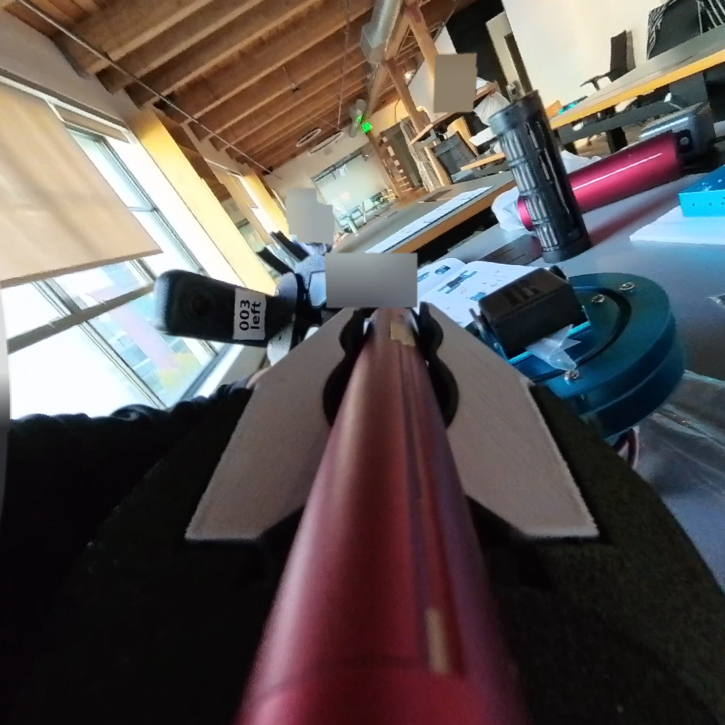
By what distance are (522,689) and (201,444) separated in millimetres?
66

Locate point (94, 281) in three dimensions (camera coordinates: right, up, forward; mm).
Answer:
(-1926, 610, 3023)

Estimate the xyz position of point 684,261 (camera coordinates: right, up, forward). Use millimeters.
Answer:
(274, 87, 307)

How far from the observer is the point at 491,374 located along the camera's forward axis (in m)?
0.095

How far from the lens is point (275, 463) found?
0.078m

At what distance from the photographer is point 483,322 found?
20.5 cm

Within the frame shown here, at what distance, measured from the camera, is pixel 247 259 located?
489.1 cm

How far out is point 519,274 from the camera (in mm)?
480

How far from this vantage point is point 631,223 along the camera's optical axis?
1.385ft

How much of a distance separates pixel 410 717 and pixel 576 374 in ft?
0.484

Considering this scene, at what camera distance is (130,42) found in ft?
12.266

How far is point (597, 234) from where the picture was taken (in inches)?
17.74

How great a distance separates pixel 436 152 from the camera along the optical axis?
4269 millimetres

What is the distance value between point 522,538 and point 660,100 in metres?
1.940

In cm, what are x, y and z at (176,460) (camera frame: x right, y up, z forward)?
(-3.5, -1.8, 8.0)
